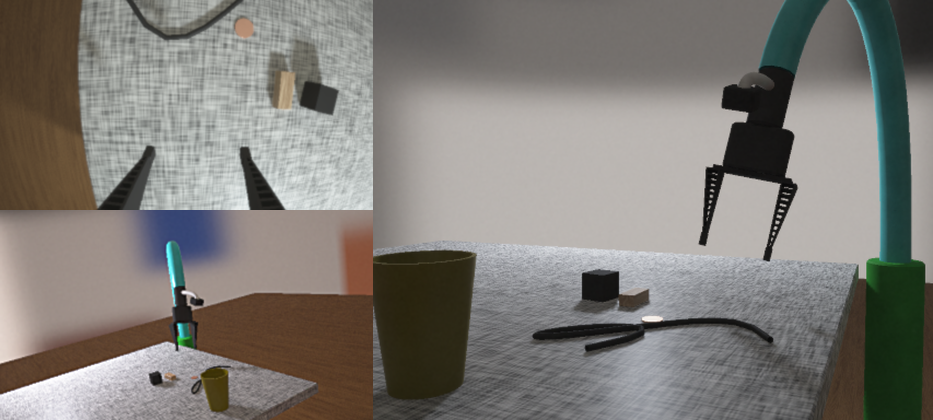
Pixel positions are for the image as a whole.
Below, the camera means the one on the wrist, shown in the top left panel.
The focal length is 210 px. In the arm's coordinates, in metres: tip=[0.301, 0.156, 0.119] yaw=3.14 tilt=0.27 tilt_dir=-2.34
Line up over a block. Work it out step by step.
Block: pixel (283, 89)
Going straight down, the gripper lands at: (189, 129)
Gap right in the picture ≈ 0.112 m
Gap up in the picture ≈ 0.048 m
Picture right, in the arm's axes = (cos(yaw), sin(yaw)) = (cos(3.14), sin(3.14)) = (-1.000, 0.002)
Picture up, in the arm's axes = (-sin(yaw), cos(yaw)) = (-0.002, -1.000)
Move = gap right · picture right + gap up · picture up = 0.112 · (-1.000, 0.002) + 0.048 · (-0.002, -1.000) = (-0.112, -0.048) m
Goal = tip + move = (0.301, 0.156) + (-0.112, -0.048) = (0.189, 0.108) m
Length of the move = √((-0.112)² + (-0.048)²) = 0.122 m
Lined up before the move (within 0.02 m)? 0.122 ≥ 0.02, so no
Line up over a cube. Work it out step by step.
Cube: pixel (319, 98)
Going straight down, the gripper lands at: (189, 129)
Gap right in the picture ≈ 0.153 m
Gap up in the picture ≈ 0.040 m
Picture right, in the arm's axes = (cos(yaw), sin(yaw)) = (cos(3.14), sin(3.14)) = (-1.000, 0.002)
Picture up, in the arm's axes = (-sin(yaw), cos(yaw)) = (-0.002, -1.000)
Move = gap right · picture right + gap up · picture up = 0.153 · (-1.000, 0.002) + 0.040 · (-0.002, -1.000) = (-0.153, -0.040) m
Goal = tip + move = (0.301, 0.156) + (-0.153, -0.040) = (0.148, 0.116) m
Length of the move = √((-0.153)² + (-0.040)²) = 0.158 m
Lined up before the move (within 0.02 m)? 0.158 ≥ 0.02, so no
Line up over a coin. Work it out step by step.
Coin: pixel (243, 28)
Going straight down, the gripper lands at: (189, 129)
Gap right in the picture ≈ 0.063 m
Gap up in the picture ≈ 0.118 m
Picture right, in the arm's axes = (cos(yaw), sin(yaw)) = (cos(3.14), sin(3.14)) = (-1.000, 0.002)
Picture up, in the arm's axes = (-sin(yaw), cos(yaw)) = (-0.002, -1.000)
Move = gap right · picture right + gap up · picture up = 0.063 · (-1.000, 0.002) + 0.118 · (-0.002, -1.000) = (-0.063, -0.118) m
Goal = tip + move = (0.301, 0.156) + (-0.063, -0.118) = (0.238, 0.038) m
Length of the move = √((-0.063)² + (-0.118)²) = 0.134 m
Lined up before the move (within 0.02 m)? 0.134 ≥ 0.02, so no
